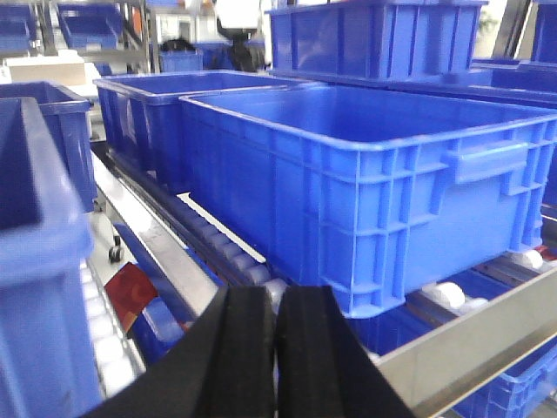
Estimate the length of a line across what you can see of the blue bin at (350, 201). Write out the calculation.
Physical span ≈ 47.0 cm
Opposite edges: (191, 186), (538, 220)
Apparent span = sqrt((538 - 191)^2 + (220 - 186)^2) = 349 px
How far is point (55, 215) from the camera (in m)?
0.192
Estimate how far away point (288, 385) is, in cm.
7.7
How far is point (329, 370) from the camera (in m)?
0.079
